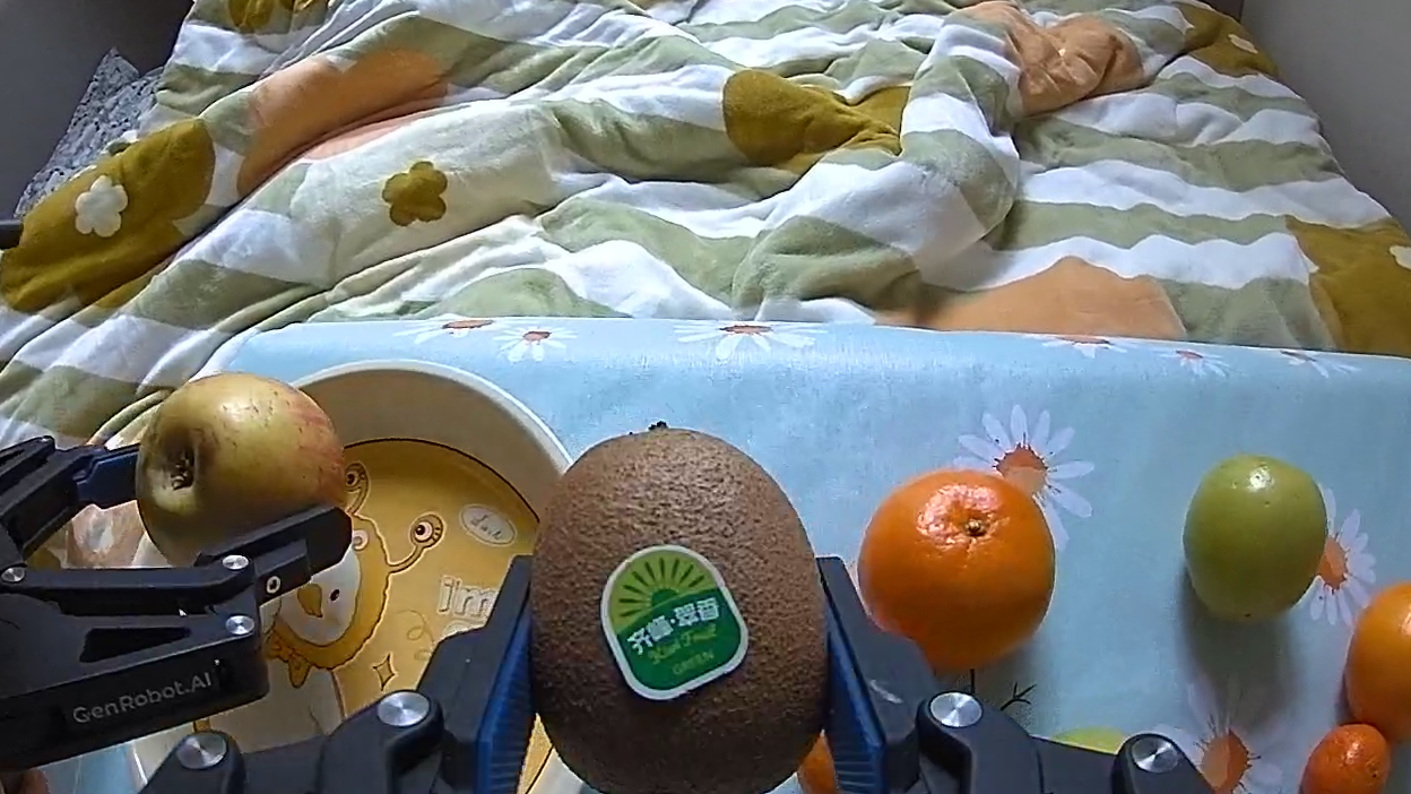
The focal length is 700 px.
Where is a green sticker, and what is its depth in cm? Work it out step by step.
Position in the image: (674, 627)
Opposite edges: (609, 649), (728, 590)
Size in pixels = √((728 − 609)² + (649 − 590)²) = 133 px
Actual size ≈ 1.8 cm
Depth = focal length × actual size ÷ size in pixels = 700 × 1.8 ÷ 133 = 9.5 cm
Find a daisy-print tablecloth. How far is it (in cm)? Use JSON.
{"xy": [1180, 389], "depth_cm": 22.4}
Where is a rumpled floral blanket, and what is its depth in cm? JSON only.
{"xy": [672, 129], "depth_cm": 59.4}
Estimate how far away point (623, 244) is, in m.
0.526
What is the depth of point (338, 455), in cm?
19.8
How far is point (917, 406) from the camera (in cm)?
24.0
